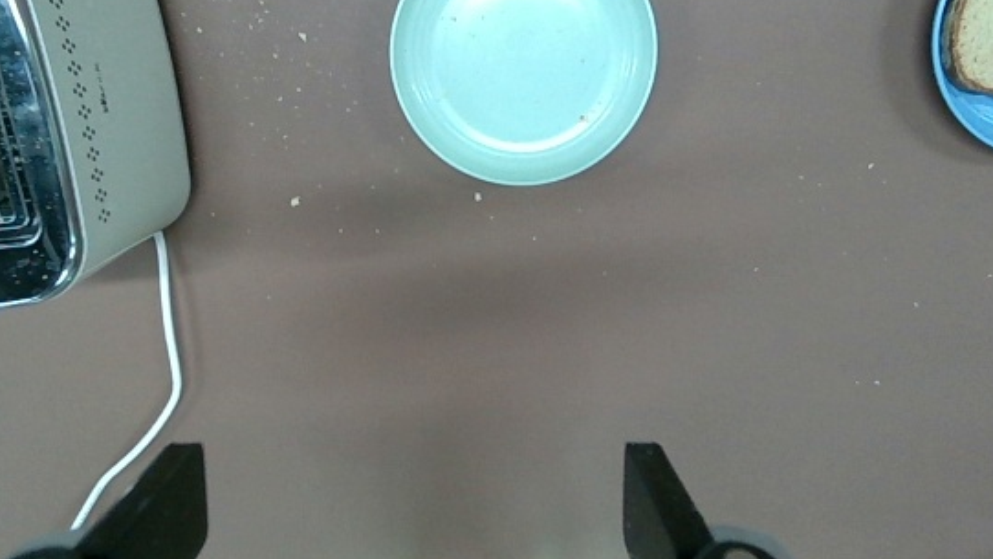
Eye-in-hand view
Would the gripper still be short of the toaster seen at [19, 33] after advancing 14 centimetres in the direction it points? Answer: yes
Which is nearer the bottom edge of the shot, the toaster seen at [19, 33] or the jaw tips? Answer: the jaw tips
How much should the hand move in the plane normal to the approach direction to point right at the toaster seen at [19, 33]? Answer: left: 0.232 metres, up: 0.127 metres
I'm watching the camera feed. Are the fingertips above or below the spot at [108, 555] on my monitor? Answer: above
